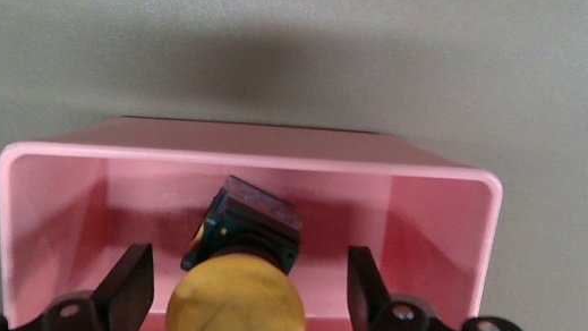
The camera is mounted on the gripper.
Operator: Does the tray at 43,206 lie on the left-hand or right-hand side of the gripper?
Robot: Horizontally, the tray at 43,206 is offset from the gripper to the left.
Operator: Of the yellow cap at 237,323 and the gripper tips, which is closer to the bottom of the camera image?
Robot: The yellow cap at 237,323 is closer to the bottom edge than the gripper tips.
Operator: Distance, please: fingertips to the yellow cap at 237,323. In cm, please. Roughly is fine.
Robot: The distance from the fingertips to the yellow cap at 237,323 is 5cm.
